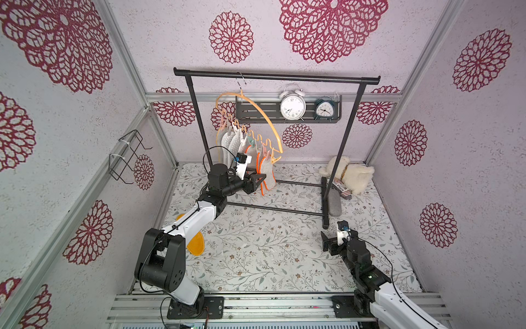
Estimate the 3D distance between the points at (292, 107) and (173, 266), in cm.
75.5
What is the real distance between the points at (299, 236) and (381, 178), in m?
0.602
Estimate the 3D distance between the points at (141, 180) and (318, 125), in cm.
93.1
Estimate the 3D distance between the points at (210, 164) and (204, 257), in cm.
41.6
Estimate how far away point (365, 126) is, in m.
1.096
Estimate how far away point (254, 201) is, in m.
1.067
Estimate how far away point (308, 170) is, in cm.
120.9
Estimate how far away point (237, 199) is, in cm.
107.4
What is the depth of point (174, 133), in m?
1.114
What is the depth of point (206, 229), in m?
0.961
